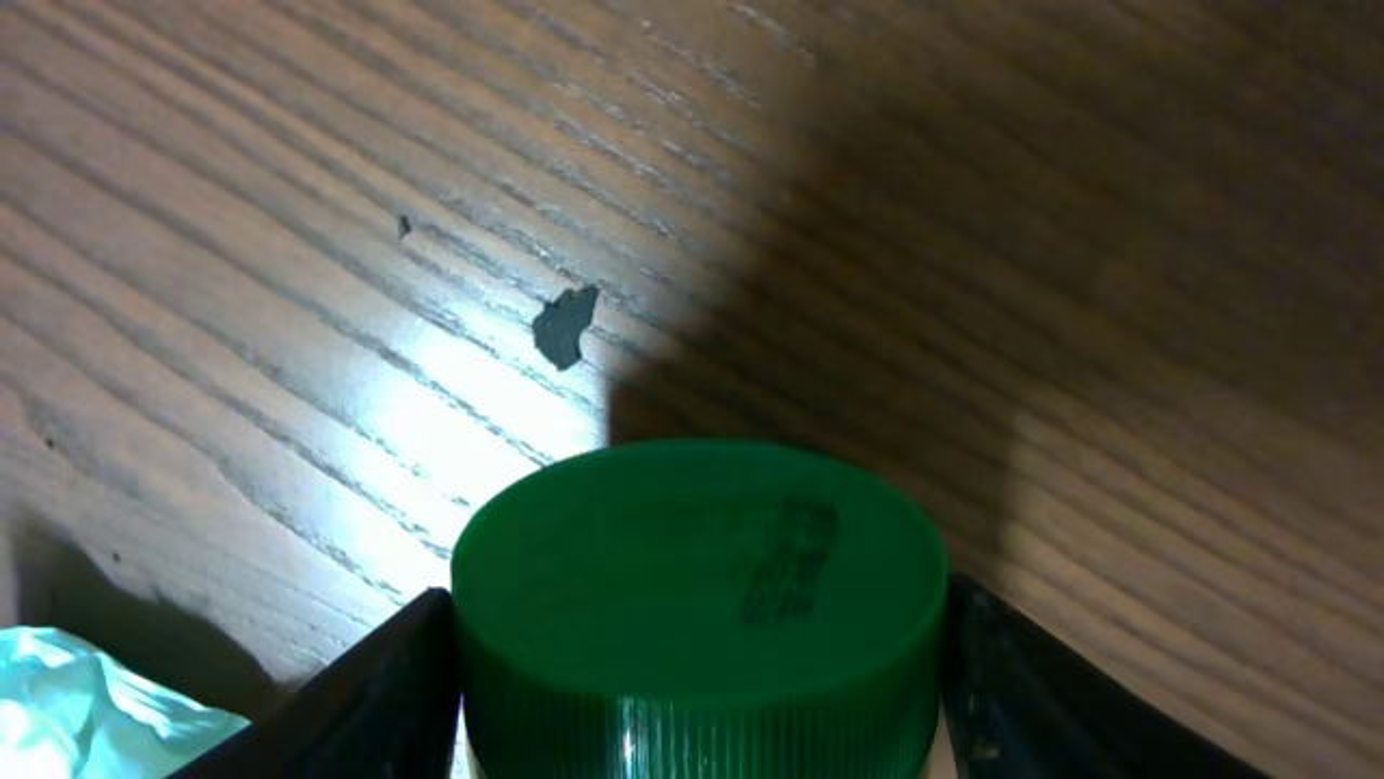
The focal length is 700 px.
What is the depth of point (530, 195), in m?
0.12
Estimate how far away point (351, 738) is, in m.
0.07
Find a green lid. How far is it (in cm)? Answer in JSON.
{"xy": [699, 581], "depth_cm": 8.2}
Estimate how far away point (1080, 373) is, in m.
0.12
